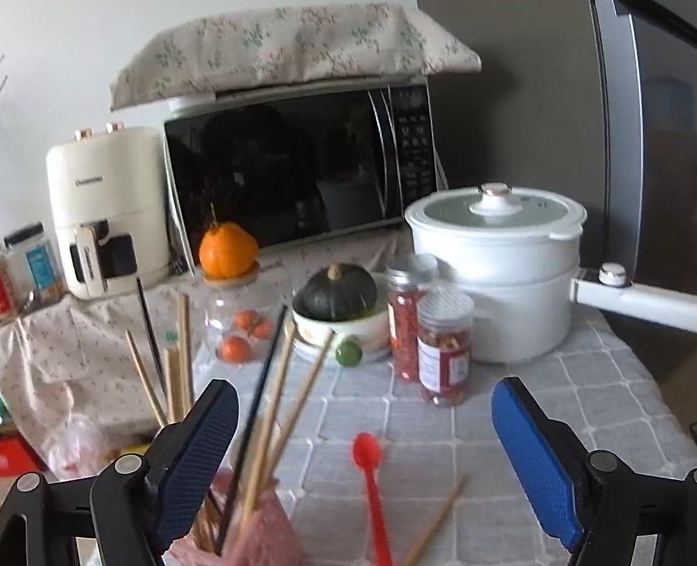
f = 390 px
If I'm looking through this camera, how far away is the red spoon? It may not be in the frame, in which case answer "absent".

0.279 m.

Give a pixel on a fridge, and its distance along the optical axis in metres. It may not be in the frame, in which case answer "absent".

(648, 57), 0.370 m

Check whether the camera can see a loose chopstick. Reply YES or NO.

YES.

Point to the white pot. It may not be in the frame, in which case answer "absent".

(497, 271)

